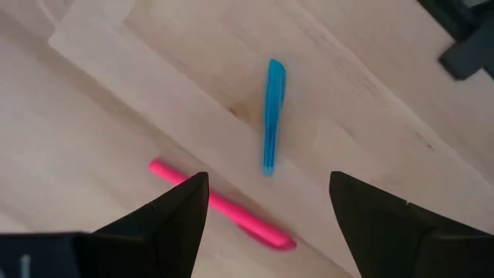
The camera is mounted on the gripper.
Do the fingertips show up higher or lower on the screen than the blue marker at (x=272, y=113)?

Lower.

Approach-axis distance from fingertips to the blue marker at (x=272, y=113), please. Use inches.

~3.7 in.

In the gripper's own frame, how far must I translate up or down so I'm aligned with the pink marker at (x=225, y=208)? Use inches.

Down: 2.7 in.

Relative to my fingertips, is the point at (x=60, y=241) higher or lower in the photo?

Lower.

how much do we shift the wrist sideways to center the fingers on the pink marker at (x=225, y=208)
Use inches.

Left: 1.2 in.

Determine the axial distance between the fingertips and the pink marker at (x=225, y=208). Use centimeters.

~7.9 cm.

